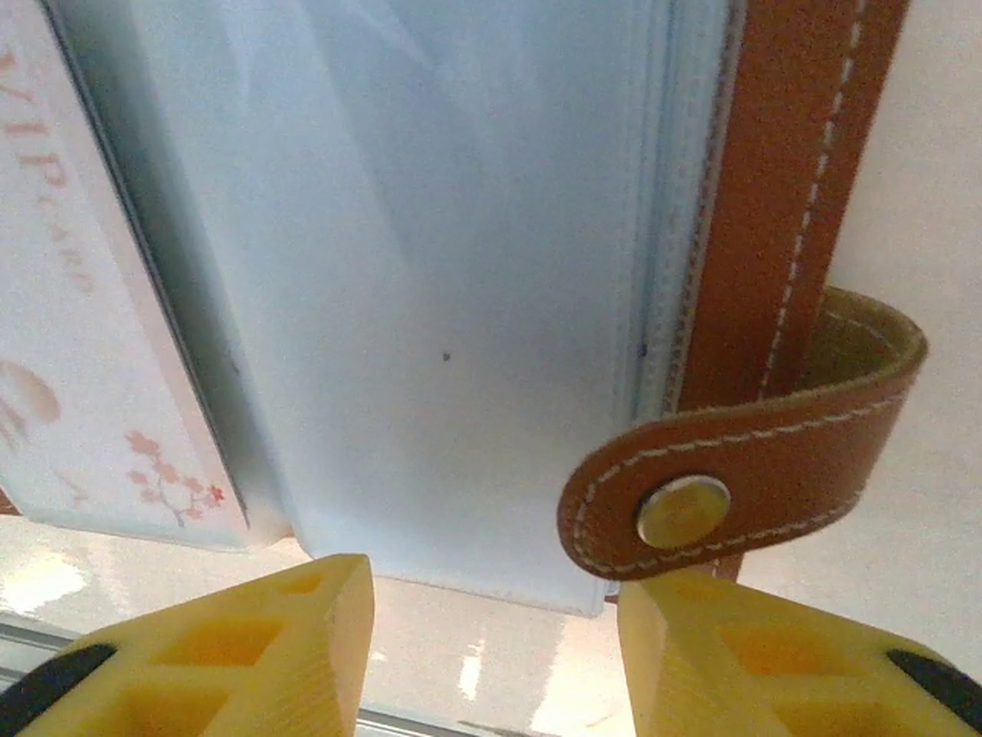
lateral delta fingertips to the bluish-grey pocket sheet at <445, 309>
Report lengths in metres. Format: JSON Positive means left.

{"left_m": 0.007}

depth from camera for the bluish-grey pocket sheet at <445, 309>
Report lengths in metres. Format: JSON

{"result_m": 0.076}

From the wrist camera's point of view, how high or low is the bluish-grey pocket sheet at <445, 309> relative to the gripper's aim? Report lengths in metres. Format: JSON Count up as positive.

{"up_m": 0.045}

